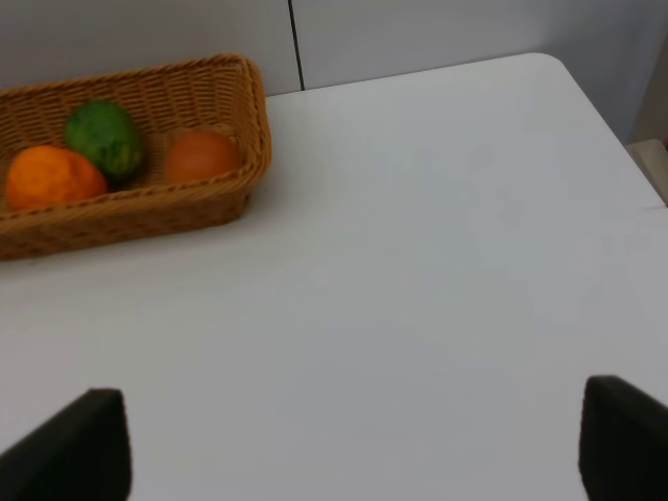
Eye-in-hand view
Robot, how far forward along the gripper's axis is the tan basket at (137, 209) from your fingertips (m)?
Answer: Looks like 0.359 metres.
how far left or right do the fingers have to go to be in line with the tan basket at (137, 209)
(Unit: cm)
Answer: Maybe 15.2 centimetres left.
